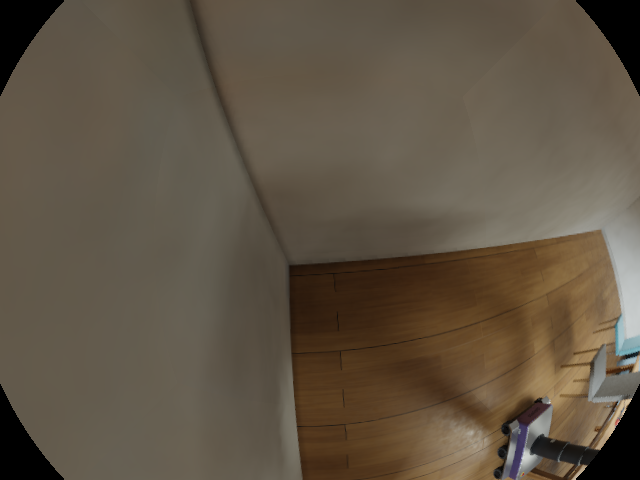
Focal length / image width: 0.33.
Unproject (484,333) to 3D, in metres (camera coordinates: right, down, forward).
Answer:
(1.255, 0.713, 1.156)

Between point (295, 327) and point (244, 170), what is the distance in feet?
3.35

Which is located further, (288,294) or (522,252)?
(522,252)

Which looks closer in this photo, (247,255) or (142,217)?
(142,217)

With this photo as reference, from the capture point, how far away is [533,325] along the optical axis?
3.622 ft

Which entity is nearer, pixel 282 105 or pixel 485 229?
pixel 282 105

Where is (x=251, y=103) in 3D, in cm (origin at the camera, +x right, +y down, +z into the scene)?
(-16.6, -33.2, 42.1)

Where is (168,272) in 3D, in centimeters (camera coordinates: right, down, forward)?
(-21.7, 4.7, 24.6)

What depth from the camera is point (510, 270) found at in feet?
4.45

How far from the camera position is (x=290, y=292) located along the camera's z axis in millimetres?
1368

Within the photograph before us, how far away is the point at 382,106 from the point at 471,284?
1522 mm

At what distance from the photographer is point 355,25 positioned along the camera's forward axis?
0.852 feet

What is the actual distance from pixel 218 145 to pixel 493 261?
2052mm

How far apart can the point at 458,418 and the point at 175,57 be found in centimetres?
212.1

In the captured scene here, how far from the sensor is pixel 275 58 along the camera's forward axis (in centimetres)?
32.4

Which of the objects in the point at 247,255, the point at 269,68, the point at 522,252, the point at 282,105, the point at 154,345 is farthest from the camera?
the point at 522,252

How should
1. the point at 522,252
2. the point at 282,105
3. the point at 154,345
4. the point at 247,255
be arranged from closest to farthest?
1. the point at 154,345
2. the point at 282,105
3. the point at 247,255
4. the point at 522,252

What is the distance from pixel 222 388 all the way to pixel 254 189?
626 millimetres

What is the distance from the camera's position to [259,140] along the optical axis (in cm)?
53.0

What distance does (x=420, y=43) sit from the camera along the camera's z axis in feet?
0.91

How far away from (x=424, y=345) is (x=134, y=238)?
152.6cm

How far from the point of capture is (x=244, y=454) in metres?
0.30

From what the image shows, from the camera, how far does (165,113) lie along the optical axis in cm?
21.7
